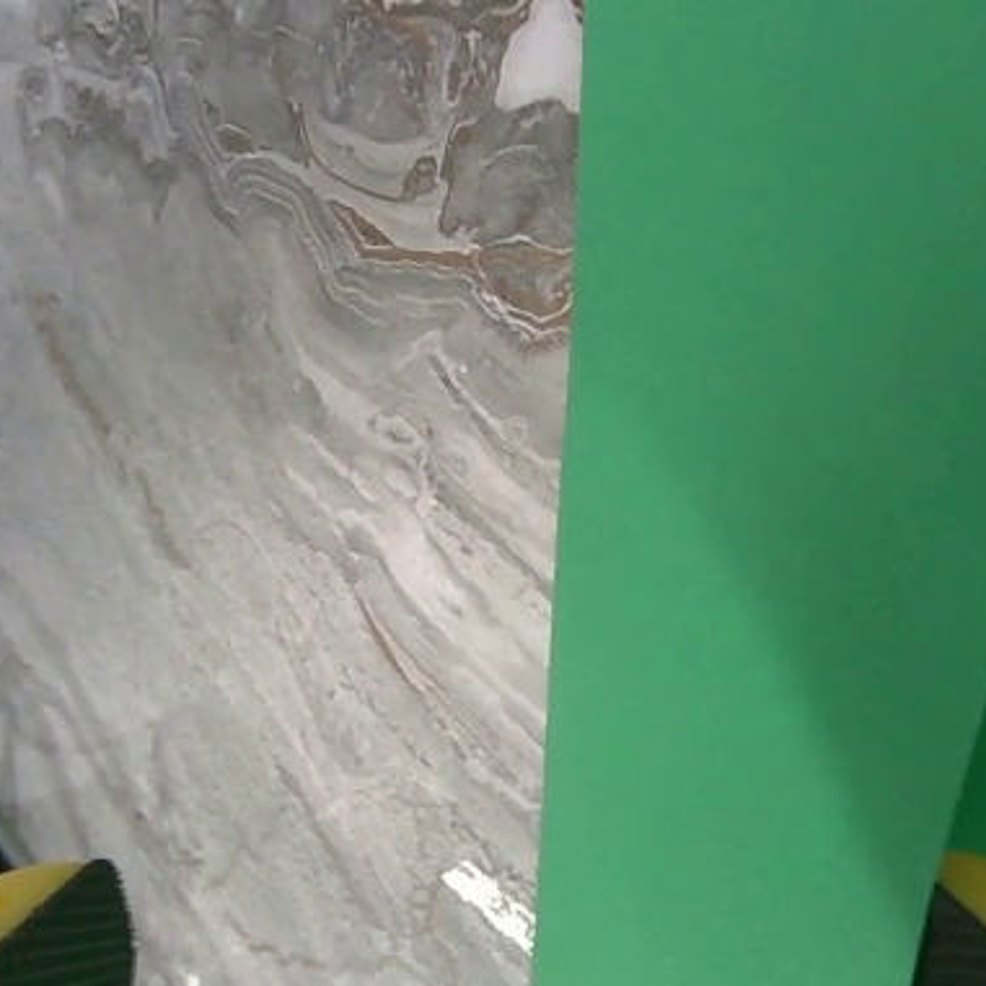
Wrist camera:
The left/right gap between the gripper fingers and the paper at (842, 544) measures 2.8 centimeters right.
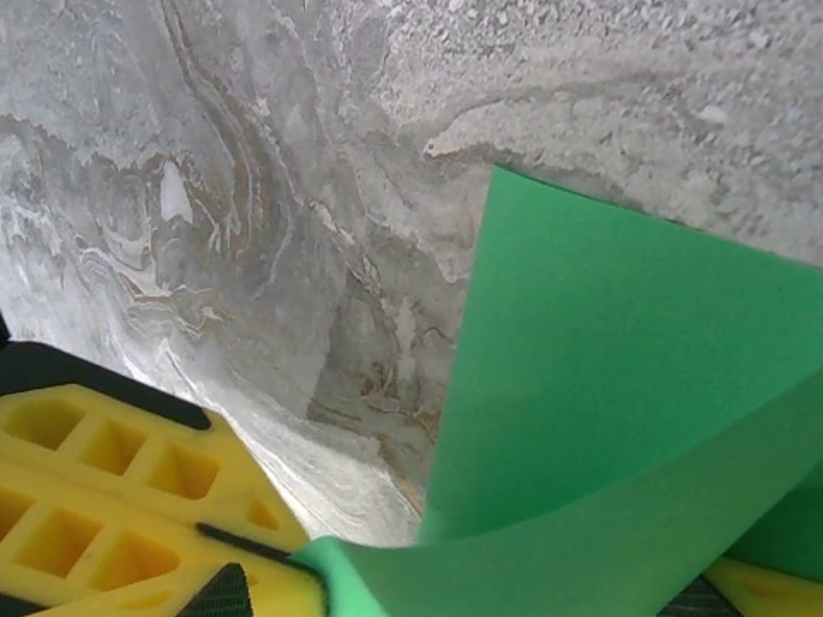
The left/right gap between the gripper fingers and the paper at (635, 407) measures 2.5 centimeters right.
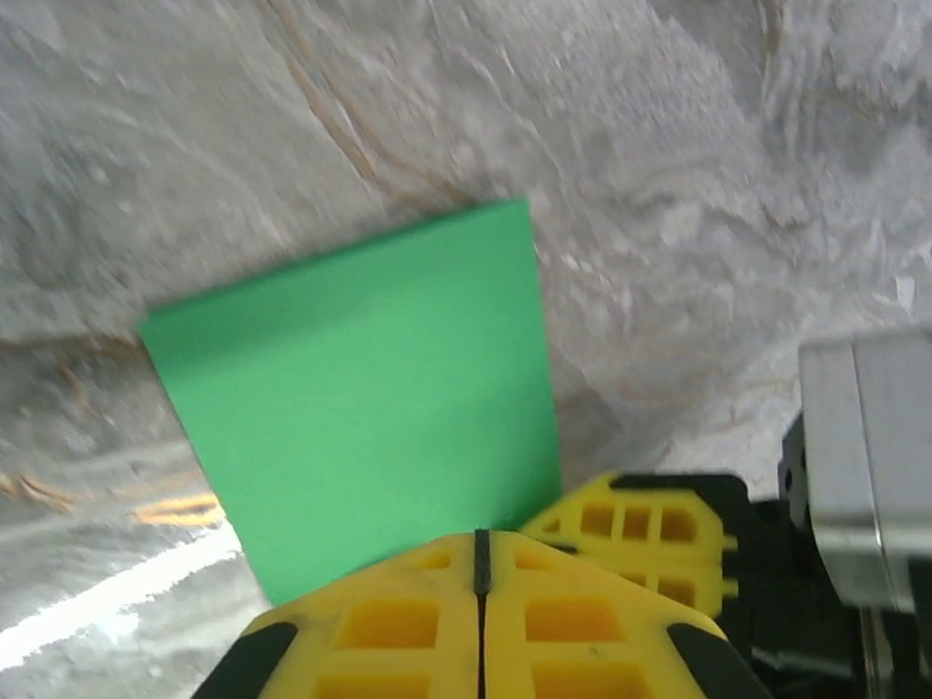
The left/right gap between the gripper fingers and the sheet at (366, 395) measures 2.9 centimeters left.
